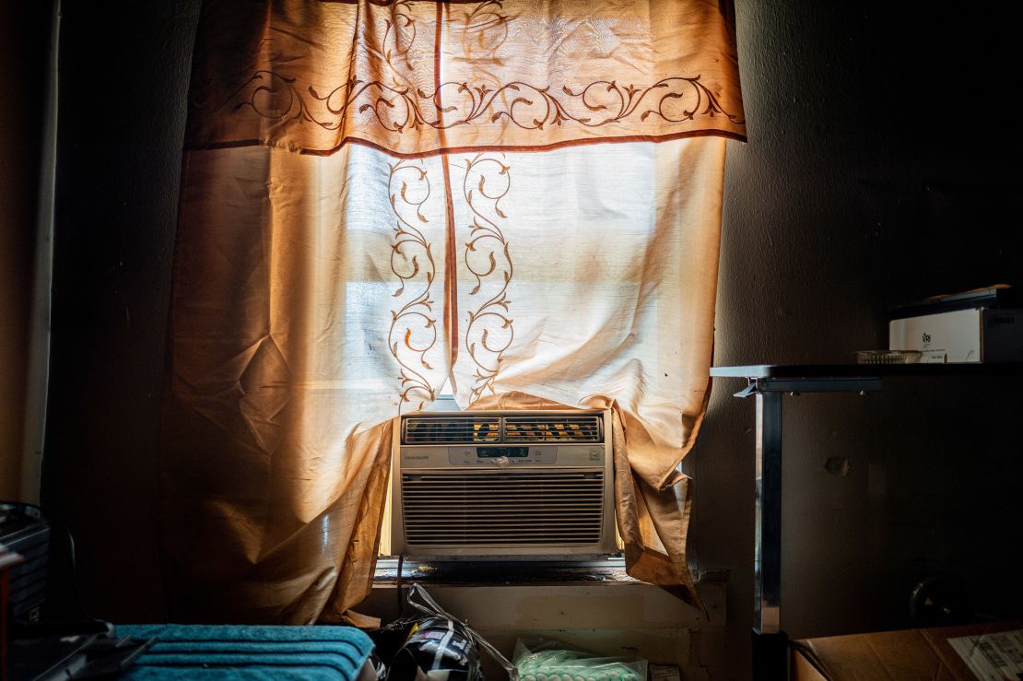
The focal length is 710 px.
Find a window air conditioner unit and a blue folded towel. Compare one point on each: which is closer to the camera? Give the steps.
Window air conditioner unit: at (503, 486), depth ~ 152.3 cm
Blue folded towel: at (248, 651), depth ~ 112.7 cm
Compare the depths: 112.7 < 152.3
Closer: blue folded towel
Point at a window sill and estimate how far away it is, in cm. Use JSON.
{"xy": [502, 572], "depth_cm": 162.1}
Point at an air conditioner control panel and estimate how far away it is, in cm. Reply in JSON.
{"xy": [502, 455], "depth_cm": 152.0}
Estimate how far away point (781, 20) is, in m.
1.62
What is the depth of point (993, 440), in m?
1.63
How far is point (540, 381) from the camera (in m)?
1.54
